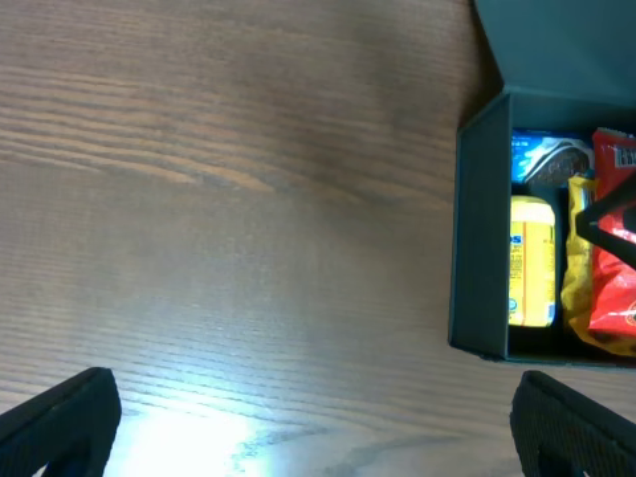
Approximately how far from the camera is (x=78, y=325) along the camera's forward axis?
32.6cm

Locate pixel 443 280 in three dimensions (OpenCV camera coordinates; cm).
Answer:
(10.3, 3.4, 35.5)

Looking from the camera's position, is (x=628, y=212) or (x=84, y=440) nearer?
(x=84, y=440)

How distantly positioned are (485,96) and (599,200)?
160 millimetres

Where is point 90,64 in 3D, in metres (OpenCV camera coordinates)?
(-0.189, -0.145, 0.352)

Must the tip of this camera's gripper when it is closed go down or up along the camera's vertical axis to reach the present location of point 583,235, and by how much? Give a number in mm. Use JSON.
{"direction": "up", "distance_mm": 36}

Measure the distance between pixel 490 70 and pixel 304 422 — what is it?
338 mm

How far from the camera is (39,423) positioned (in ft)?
0.226

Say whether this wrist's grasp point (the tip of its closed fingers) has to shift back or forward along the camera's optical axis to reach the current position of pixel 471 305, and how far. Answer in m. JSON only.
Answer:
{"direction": "forward", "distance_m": 0.225}

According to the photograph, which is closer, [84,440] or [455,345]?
[84,440]

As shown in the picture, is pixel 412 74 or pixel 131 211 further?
pixel 412 74

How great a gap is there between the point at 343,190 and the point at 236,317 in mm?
134

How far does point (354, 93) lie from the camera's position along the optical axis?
36.9cm

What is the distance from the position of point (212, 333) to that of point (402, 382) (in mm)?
155

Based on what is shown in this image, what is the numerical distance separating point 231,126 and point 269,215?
0.266ft

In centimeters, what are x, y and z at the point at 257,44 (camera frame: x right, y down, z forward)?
(-5.2, -16.6, 36.7)

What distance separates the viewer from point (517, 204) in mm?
308

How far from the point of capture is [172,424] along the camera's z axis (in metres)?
0.324

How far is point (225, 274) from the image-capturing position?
13.41 inches

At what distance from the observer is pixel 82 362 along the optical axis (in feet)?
1.059

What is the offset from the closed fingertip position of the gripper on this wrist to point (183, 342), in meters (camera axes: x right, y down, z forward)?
(-0.102, 0.047, 0.236)

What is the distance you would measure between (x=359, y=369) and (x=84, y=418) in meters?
0.279

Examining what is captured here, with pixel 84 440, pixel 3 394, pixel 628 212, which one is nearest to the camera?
pixel 84 440

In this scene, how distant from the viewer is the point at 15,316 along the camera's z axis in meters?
0.322

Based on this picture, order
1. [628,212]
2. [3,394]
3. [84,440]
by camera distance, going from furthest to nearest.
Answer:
[3,394] → [628,212] → [84,440]

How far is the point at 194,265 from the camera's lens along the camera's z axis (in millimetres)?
339

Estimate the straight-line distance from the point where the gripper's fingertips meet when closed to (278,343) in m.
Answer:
0.249
